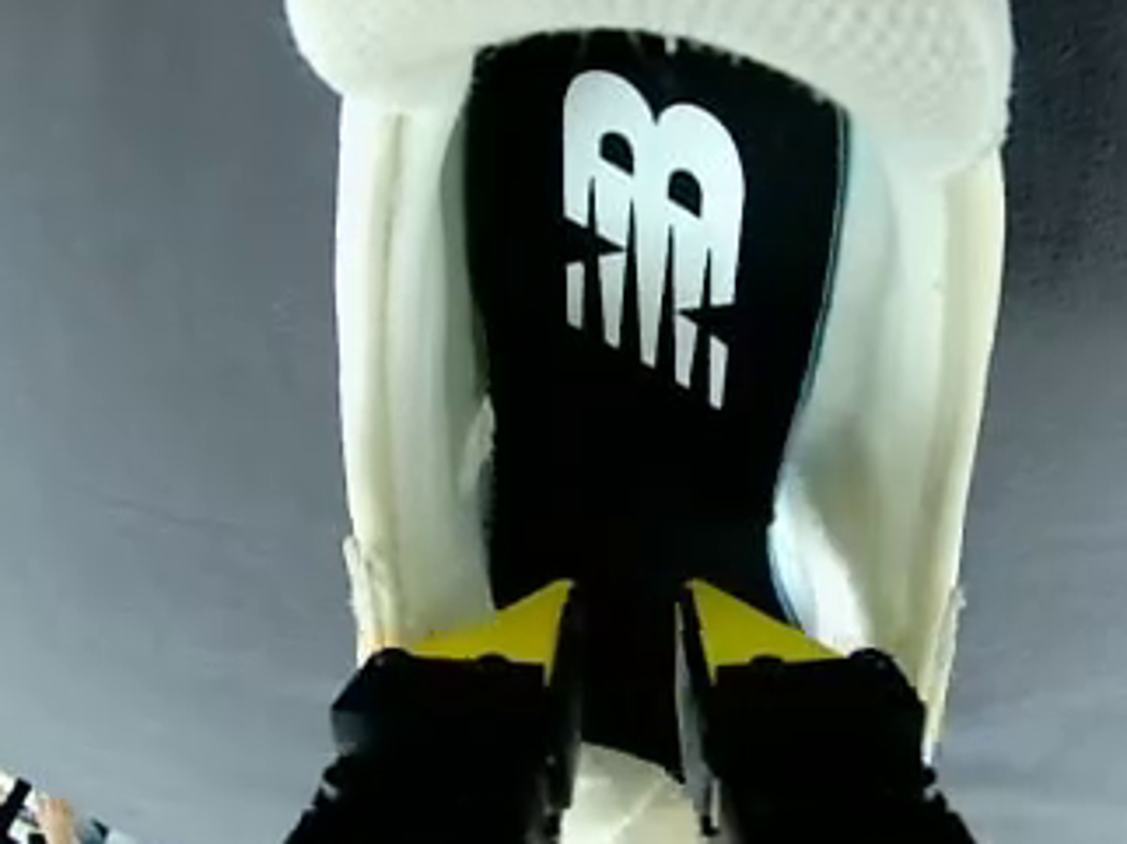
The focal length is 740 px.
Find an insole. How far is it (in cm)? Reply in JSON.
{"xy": [656, 187], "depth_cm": 11.2}
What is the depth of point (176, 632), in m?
0.235
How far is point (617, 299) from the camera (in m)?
0.124
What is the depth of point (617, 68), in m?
0.103
